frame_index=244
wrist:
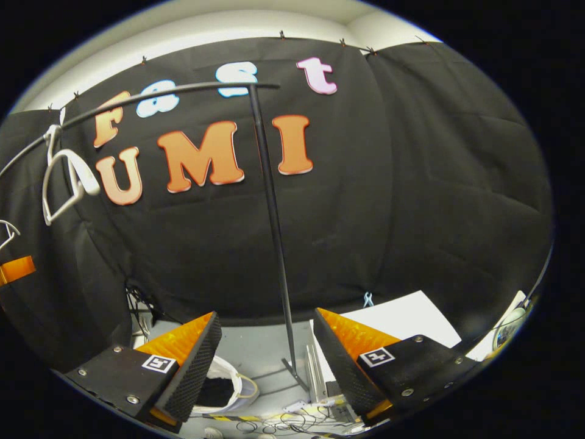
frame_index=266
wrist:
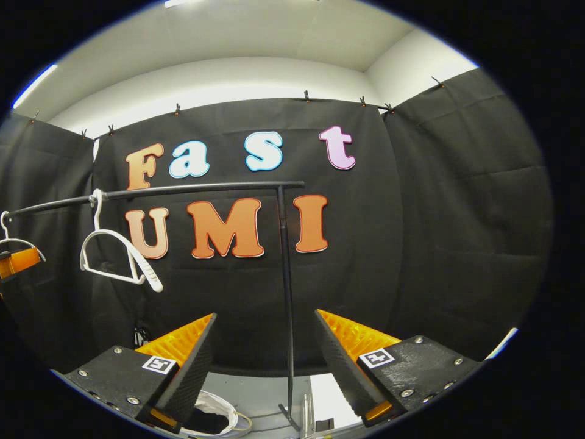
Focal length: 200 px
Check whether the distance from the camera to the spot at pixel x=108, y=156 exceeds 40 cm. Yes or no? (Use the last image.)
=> Yes
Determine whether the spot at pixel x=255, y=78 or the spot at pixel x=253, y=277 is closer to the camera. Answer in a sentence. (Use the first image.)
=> Depth-wise, of the spot at pixel x=255, y=78 and the spot at pixel x=253, y=277, the nearer is the spot at pixel x=255, y=78.
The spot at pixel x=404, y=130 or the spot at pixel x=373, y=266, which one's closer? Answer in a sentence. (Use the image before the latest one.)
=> When the spot at pixel x=373, y=266 and the spot at pixel x=404, y=130 are compared by distance to the camera, the closer is the spot at pixel x=404, y=130.
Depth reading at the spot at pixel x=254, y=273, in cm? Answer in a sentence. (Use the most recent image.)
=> Judging by eye, the spot at pixel x=254, y=273 is 95.9 cm from the camera.
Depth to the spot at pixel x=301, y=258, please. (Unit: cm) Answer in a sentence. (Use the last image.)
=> The spot at pixel x=301, y=258 has a depth from the camera of 99.7 cm.
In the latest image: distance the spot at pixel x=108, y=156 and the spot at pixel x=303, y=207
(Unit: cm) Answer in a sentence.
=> The 3D distance between the spot at pixel x=108, y=156 and the spot at pixel x=303, y=207 comes to 142.3 cm.
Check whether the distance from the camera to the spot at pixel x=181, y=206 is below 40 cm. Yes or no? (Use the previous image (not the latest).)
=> No
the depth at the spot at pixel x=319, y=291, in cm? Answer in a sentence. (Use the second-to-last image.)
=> The photo places the spot at pixel x=319, y=291 at a depth of 117.6 cm.
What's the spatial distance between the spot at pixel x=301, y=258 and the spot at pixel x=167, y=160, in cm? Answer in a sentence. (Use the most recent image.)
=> The segment joining the spot at pixel x=301, y=258 and the spot at pixel x=167, y=160 has a length of 100.6 cm.
